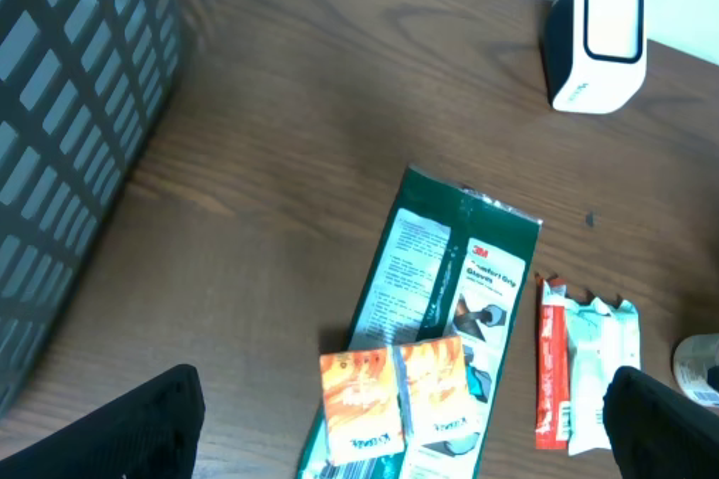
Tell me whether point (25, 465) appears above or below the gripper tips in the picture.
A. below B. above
A. below

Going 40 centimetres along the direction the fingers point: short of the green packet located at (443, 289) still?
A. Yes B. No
B. No

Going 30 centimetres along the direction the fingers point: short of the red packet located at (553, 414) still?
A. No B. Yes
A. No

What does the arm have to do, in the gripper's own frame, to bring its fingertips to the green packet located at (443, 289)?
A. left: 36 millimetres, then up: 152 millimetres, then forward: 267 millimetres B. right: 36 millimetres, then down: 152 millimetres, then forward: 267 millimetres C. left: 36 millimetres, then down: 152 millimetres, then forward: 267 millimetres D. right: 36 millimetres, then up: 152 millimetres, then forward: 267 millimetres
B. right: 36 millimetres, then down: 152 millimetres, then forward: 267 millimetres

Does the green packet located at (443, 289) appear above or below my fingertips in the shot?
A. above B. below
A. above

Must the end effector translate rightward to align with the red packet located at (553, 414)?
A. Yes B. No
A. Yes

